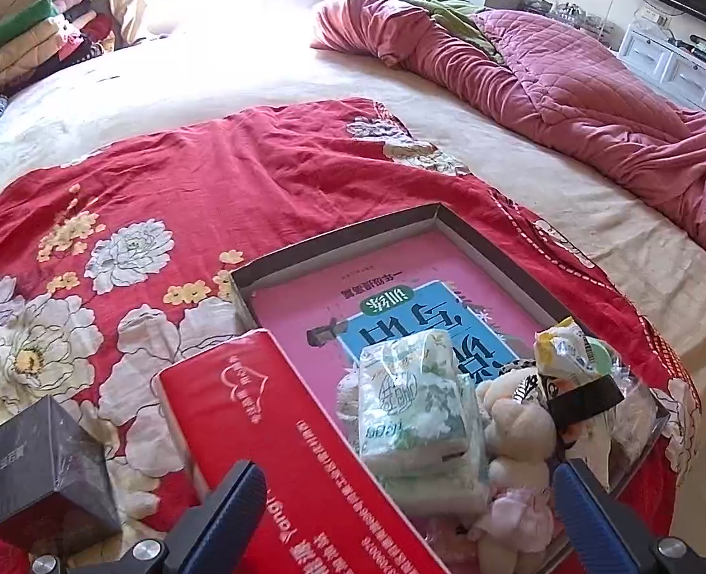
farthest of pixel (569,108) and pixel (228,368):
pixel (569,108)
pixel (569,108) to pixel (242,393) dist:
73.0 cm
farther of pixel (450,39) and pixel (678,439):
pixel (450,39)
